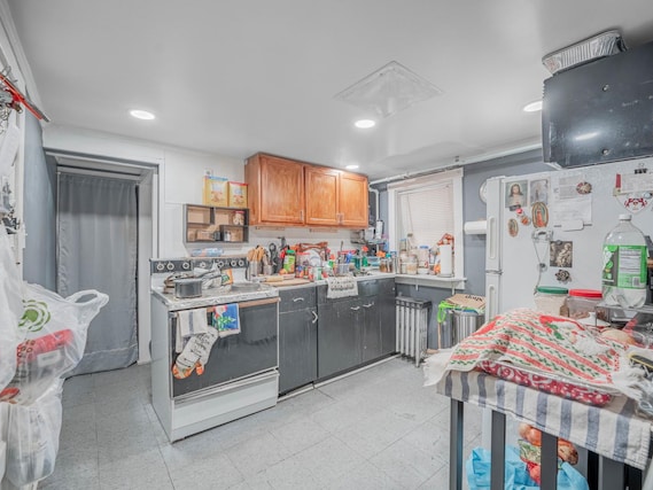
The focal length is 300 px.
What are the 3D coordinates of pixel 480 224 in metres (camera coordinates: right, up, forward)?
(1.57, 0.21, 3.07)

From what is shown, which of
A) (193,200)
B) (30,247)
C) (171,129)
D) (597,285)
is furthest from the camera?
(193,200)

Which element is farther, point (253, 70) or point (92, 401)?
point (92, 401)

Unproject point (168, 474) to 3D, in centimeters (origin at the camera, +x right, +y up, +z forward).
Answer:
(-92, -134, 179)

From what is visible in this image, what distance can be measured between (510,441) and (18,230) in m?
2.61

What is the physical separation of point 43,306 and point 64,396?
219cm

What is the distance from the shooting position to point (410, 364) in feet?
11.1

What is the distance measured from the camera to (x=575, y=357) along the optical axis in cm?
74

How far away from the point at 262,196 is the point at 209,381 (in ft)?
5.65

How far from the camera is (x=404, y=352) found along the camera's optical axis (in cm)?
351

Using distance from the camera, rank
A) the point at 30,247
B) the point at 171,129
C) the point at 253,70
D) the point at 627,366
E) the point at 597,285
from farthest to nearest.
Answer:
the point at 171,129 > the point at 30,247 > the point at 253,70 > the point at 597,285 > the point at 627,366

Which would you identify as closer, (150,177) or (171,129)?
(171,129)

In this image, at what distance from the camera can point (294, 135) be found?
2.64 m

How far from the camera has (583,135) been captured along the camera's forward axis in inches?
57.8

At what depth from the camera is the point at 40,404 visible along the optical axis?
1.19m

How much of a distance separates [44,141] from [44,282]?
1.13 metres

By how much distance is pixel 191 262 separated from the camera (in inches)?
113

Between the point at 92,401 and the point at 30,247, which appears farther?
the point at 92,401

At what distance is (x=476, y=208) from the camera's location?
3.20 m

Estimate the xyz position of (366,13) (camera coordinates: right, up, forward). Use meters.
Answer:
(0.17, 0.96, 1.25)

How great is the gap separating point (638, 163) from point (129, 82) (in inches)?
102

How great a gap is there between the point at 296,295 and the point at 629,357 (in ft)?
7.39

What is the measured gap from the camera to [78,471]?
5.96 ft
